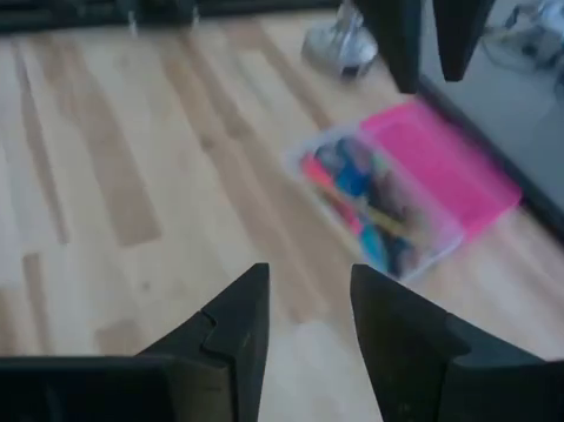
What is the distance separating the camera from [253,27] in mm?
694

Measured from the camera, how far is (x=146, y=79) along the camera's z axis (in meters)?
0.555

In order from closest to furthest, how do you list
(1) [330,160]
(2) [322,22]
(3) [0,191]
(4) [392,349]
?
(4) [392,349] < (3) [0,191] < (1) [330,160] < (2) [322,22]

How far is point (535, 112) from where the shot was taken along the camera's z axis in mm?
2451

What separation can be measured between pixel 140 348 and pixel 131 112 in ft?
1.036

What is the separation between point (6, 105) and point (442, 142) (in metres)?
0.604

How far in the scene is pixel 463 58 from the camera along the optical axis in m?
0.248

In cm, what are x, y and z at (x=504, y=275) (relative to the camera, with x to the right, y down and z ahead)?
(28.1, 8.2, 48.5)

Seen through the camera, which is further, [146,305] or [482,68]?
[482,68]

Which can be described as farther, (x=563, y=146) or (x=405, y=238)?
(x=563, y=146)

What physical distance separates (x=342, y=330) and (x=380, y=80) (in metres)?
0.467

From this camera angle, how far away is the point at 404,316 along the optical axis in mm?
73

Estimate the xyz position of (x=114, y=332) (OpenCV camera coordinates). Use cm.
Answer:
(-15.5, 11.2, 34.9)

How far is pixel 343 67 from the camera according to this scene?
642 mm

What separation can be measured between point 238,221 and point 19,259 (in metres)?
0.224

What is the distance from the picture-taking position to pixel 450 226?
0.469m

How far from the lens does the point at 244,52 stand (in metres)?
0.644

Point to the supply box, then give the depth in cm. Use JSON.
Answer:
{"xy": [404, 186], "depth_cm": 50.7}
